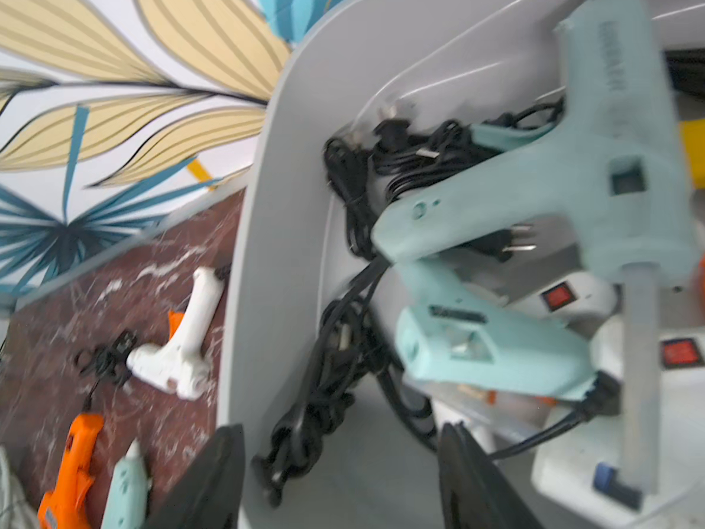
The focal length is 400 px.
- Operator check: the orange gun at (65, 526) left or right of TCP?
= left
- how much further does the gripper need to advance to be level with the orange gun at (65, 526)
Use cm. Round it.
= 16
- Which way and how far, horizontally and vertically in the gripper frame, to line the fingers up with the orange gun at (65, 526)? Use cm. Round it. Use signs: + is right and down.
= -26, 33
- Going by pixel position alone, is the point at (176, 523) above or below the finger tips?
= below
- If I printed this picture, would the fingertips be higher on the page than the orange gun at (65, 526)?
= yes
